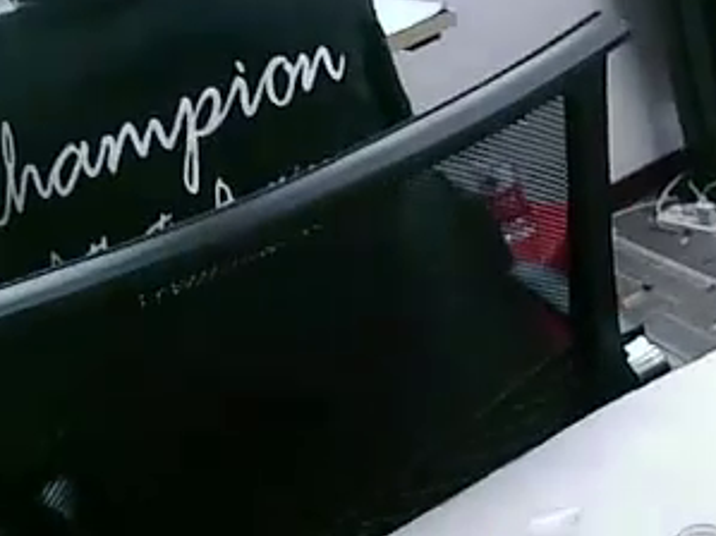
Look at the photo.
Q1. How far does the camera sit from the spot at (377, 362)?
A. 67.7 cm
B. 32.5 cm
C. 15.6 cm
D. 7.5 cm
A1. A.

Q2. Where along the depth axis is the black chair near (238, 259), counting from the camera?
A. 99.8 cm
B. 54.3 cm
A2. B.

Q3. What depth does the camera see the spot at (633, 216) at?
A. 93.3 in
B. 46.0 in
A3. A.

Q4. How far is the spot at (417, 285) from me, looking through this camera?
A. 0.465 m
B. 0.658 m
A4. B.

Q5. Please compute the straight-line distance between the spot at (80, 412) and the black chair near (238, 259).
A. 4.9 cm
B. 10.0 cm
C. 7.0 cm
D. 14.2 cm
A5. D.

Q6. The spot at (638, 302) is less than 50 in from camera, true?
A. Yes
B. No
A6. B.

